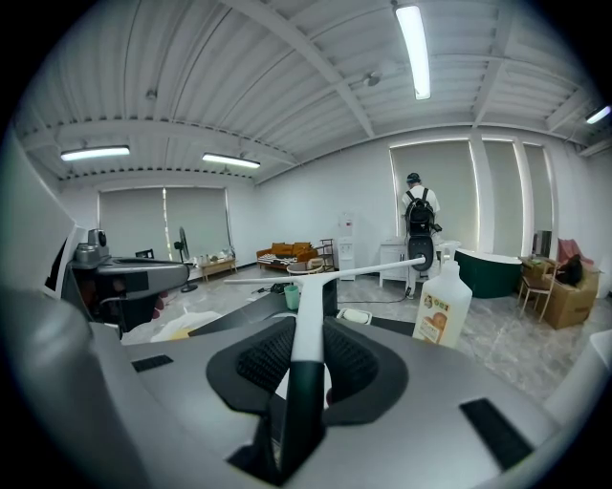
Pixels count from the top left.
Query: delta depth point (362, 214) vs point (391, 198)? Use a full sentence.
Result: Along the optical axis, point (362, 214) is offset behind point (391, 198) by 0.39m.
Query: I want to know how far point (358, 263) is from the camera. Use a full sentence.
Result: The estimated depth of point (358, 263) from the camera is 3.14m.
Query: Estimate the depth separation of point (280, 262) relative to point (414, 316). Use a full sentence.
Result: The offset in depth of point (280, 262) relative to point (414, 316) is 2.15m.
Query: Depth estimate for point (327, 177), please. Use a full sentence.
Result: Point (327, 177) sits 3.26m from the camera.
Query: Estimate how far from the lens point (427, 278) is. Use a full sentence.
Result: Seen from the camera, point (427, 278) lies at a depth of 1.95m.
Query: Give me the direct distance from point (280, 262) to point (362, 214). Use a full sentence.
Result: Measured in 3D, the distance from point (280, 262) to point (362, 214) is 2.28m.
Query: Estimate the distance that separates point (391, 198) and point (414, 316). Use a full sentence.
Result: The straight-line distance between point (391, 198) and point (414, 316) is 2.13m.
